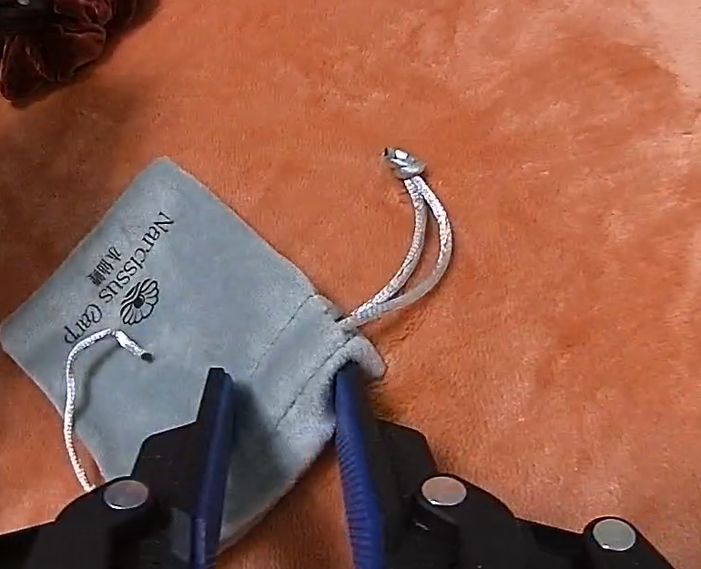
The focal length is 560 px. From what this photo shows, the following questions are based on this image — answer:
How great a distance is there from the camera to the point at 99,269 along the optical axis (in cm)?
14.0

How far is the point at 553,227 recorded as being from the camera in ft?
0.42

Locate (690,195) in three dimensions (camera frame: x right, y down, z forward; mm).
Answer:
(88, -21, 125)

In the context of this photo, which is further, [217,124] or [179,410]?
[217,124]

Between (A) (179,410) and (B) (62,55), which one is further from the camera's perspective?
(B) (62,55)

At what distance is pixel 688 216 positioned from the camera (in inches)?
4.84

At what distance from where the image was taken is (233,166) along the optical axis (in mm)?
158

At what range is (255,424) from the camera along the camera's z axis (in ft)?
0.39

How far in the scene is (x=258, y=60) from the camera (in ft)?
0.57

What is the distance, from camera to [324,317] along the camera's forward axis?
12.4cm

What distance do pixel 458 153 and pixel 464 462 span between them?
0.08 metres

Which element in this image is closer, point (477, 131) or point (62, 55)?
point (477, 131)

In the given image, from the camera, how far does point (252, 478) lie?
0.385 ft

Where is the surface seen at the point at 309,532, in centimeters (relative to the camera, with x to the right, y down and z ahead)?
(-0.8, 5.4, 11.5)

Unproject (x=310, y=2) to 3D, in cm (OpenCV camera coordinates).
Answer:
(-1.2, -9.8, 17.9)

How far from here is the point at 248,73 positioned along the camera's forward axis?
0.17 metres

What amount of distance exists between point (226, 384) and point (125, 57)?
0.487 ft

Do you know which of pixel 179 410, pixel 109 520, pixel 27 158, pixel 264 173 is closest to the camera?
pixel 109 520

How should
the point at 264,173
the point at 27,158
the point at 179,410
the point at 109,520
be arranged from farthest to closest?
the point at 27,158
the point at 264,173
the point at 179,410
the point at 109,520

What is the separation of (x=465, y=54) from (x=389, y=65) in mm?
23

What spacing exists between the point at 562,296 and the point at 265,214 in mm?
78

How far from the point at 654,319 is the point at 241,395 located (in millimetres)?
95
